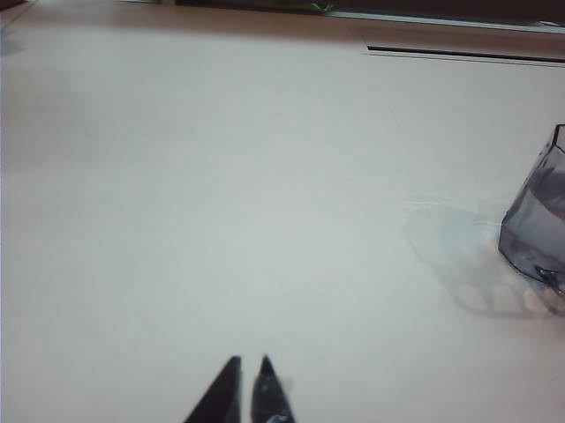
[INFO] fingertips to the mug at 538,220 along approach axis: 18.4 cm.
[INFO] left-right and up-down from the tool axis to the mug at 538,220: Right: 18.4 cm, down: 6.4 cm.
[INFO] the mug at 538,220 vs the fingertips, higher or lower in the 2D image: Higher.
